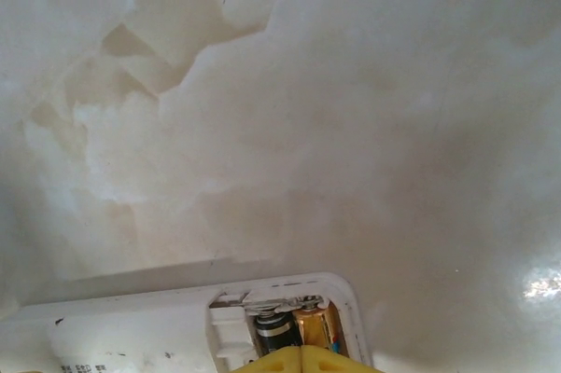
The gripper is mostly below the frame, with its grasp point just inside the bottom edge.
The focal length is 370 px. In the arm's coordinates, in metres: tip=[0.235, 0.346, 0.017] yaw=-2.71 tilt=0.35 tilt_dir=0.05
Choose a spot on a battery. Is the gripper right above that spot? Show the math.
Battery: pixel (276, 330)
Spot straight below the gripper: (314, 339)
Gap right in the image ≈ -0.006 m
Gap up in the image ≈ 0.011 m
Image right, in the arm's axes = (cos(yaw), sin(yaw)) = (cos(-2.71), sin(-2.71)) = (-0.908, -0.418)
Image up, in the arm's axes = (-sin(yaw), cos(yaw)) = (0.418, -0.908)
Move = gap right × image right + gap up × image up = -0.006 × (-0.908, -0.418) + 0.011 × (0.418, -0.908) = (0.010, -0.007) m
Goal = tip + move = (0.235, 0.346) + (0.010, -0.007) = (0.245, 0.339) m
Distance to move = √(0.010² + (-0.007)²) = 0.012 m
Lined up (within 0.02 m)? 0.012 < 0.02, so yes
